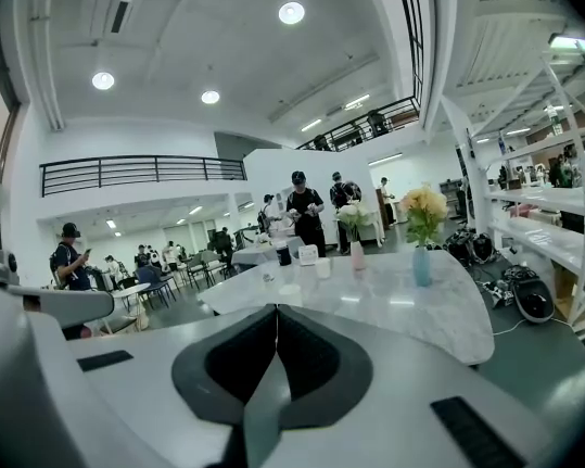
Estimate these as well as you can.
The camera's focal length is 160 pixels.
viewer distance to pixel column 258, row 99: 5.07 m
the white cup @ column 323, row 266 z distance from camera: 0.72 m
